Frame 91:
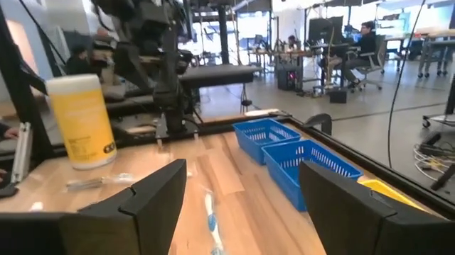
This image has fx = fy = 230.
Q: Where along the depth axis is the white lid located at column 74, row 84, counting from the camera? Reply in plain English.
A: In camera coordinates, the white lid located at column 74, row 84 has a depth of 1.6 feet.
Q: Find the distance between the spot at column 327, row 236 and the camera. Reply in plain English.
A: The depth of the spot at column 327, row 236 is 0.3 feet.
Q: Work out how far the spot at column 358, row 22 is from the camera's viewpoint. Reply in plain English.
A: The spot at column 358, row 22 lies at roughly 14.2 feet from the camera.
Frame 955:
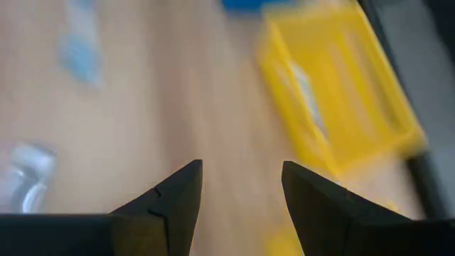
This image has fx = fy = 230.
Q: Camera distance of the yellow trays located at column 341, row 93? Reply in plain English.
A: The depth of the yellow trays located at column 341, row 93 is 0.9 feet.
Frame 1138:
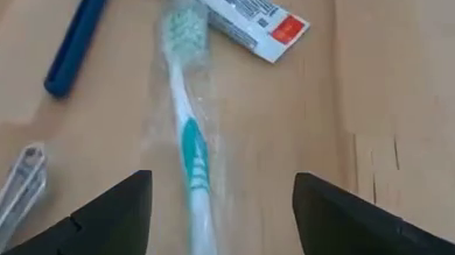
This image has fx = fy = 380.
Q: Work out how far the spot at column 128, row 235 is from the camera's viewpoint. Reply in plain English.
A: The depth of the spot at column 128, row 235 is 0.3 feet.
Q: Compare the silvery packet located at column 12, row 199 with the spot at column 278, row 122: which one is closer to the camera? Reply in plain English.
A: Between the spot at column 278, row 122 and the silvery packet located at column 12, row 199, the nearer to the camera turns out to be the silvery packet located at column 12, row 199.
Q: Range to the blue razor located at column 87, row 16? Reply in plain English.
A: By my estimate, the blue razor located at column 87, row 16 is 0.6 feet from the camera.
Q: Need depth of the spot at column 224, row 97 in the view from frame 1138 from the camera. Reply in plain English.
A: The distance from the camera to the spot at column 224, row 97 in the view from frame 1138 is 0.6 feet.
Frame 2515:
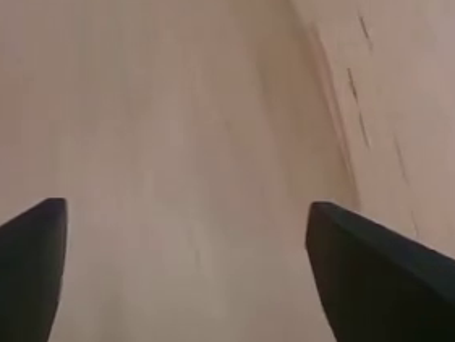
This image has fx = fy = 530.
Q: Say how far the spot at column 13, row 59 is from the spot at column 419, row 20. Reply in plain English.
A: The real-world distance between the spot at column 13, row 59 and the spot at column 419, row 20 is approximately 0.5 feet.
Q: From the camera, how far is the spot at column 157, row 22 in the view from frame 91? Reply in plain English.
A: The depth at the spot at column 157, row 22 in the view from frame 91 is 1.3 feet.
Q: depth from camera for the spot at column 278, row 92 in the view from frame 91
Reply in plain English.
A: The range from the camera to the spot at column 278, row 92 in the view from frame 91 is 15.6 feet.
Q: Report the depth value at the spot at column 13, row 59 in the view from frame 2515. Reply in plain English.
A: The estimated depth of the spot at column 13, row 59 in the view from frame 2515 from the camera is 0.6 feet.
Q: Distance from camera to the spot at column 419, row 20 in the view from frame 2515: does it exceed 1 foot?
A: no
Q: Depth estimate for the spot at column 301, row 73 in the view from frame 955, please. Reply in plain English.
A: The photo places the spot at column 301, row 73 in the view from frame 955 at a depth of 0.9 feet.
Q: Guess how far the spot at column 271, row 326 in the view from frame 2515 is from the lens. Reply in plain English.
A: The estimated depth of the spot at column 271, row 326 in the view from frame 2515 from the camera is 0.5 feet.
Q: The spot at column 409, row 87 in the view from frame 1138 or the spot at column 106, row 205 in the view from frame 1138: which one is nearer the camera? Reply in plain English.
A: Measured from the camera, the closer of the spot at column 409, row 87 in the view from frame 1138 and the spot at column 106, row 205 in the view from frame 1138 is the spot at column 106, row 205 in the view from frame 1138.
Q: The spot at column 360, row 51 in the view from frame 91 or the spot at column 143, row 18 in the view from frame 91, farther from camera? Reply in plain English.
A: Ranking the spot at column 360, row 51 in the view from frame 91 and the spot at column 143, row 18 in the view from frame 91 by depth, the farther comes out as the spot at column 360, row 51 in the view from frame 91.
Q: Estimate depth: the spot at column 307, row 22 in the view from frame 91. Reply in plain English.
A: The spot at column 307, row 22 in the view from frame 91 lies at roughly 14.0 feet from the camera.
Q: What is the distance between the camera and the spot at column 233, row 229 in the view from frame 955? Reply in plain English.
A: From the lens, the spot at column 233, row 229 in the view from frame 955 is about 0.7 feet away.
